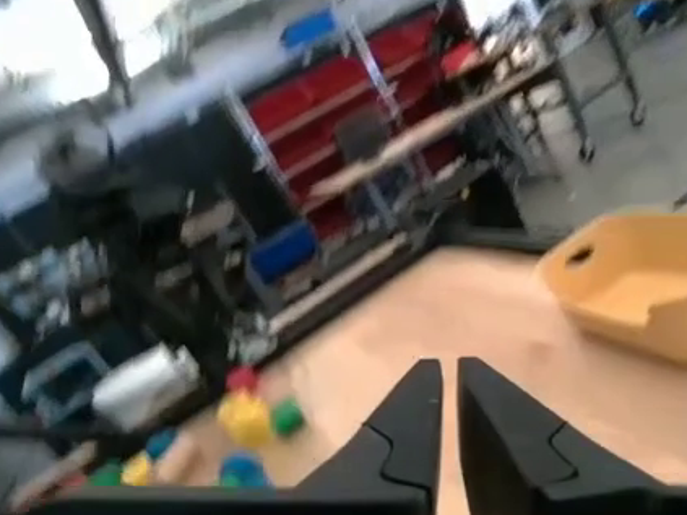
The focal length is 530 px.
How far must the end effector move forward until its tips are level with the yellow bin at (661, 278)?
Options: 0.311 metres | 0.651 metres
0.311 metres
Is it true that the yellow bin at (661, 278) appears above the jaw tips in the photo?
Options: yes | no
yes
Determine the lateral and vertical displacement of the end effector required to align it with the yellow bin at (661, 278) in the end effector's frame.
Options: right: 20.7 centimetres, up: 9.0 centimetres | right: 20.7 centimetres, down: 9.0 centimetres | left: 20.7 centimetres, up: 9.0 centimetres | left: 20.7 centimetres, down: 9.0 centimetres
right: 20.7 centimetres, down: 9.0 centimetres
